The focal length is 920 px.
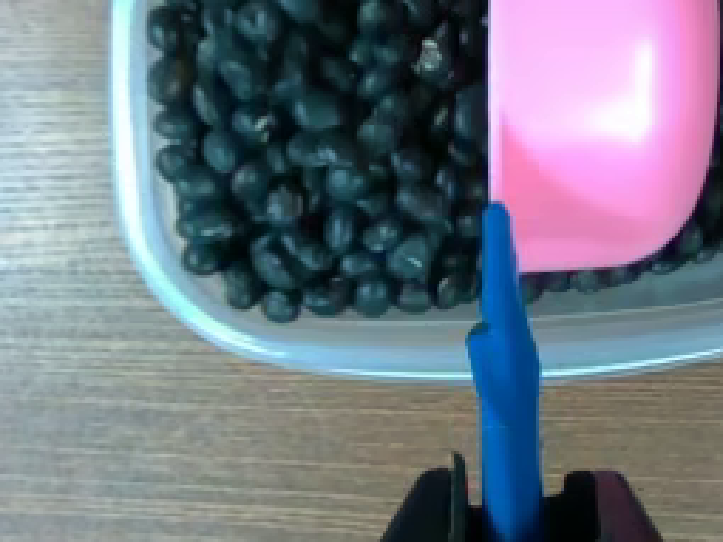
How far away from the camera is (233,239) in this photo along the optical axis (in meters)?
0.20

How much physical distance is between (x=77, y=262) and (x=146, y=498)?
70 millimetres

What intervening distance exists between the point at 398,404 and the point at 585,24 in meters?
0.16

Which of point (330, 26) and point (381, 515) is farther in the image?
point (381, 515)

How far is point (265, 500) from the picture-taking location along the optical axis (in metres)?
0.28

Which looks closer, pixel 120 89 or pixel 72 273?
pixel 120 89

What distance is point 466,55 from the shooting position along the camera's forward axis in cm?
20.1

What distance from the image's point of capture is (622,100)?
0.435 feet

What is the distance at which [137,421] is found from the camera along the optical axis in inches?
11.15

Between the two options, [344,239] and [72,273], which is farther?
[72,273]

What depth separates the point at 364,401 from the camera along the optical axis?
26.9cm

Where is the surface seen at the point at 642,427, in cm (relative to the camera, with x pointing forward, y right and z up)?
(25.3, 7.9, -4.4)

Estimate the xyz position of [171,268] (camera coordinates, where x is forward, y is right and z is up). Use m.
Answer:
(0.200, -0.038, 0.001)

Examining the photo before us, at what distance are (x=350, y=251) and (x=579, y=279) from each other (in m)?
0.05

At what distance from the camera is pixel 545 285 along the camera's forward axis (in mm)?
211

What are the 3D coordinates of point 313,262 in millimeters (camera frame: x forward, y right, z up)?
(199, -9, 2)

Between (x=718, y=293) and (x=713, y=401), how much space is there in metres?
0.06

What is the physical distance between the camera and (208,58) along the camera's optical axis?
0.649 ft

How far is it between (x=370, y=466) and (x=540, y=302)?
83 millimetres

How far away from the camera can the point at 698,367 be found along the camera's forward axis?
24.8 cm

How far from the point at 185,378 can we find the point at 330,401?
0.04 meters
